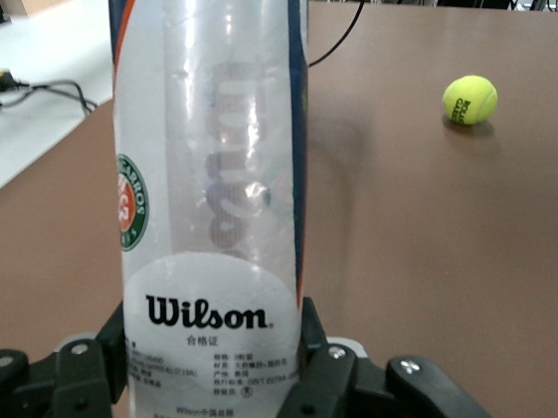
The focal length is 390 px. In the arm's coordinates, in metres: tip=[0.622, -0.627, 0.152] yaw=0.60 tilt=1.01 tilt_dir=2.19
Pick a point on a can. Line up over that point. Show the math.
Can: pixel (210, 139)
Spot straight below the gripper: (218, 329)
Gap right in the image ≈ 0.007 m, after correcting for the viewing angle (in raw pixels, the point is left of the landing spot)
Gap up in the image ≈ -0.006 m, after correcting for the viewing angle (in raw pixels, the point is above the landing spot)
Image right, in the arm's axes = (cos(yaw), sin(yaw)) = (cos(0.60), sin(0.60)) = (0.825, 0.565)
Image up, in the arm's axes = (-sin(yaw), cos(yaw)) = (-0.565, 0.825)
Move = gap right × image right + gap up × image up = 0.007 × (0.825, 0.565) + (-0.006) × (-0.565, 0.825) = (0.009, -0.001) m
Target = tip + move = (0.622, -0.627) + (0.009, -0.001) = (0.631, -0.628) m
Distance to move = √(0.009² + (-0.001)²) = 0.009 m
Lined up before moving (within 0.02 m)? 0.009 < 0.02, so yes
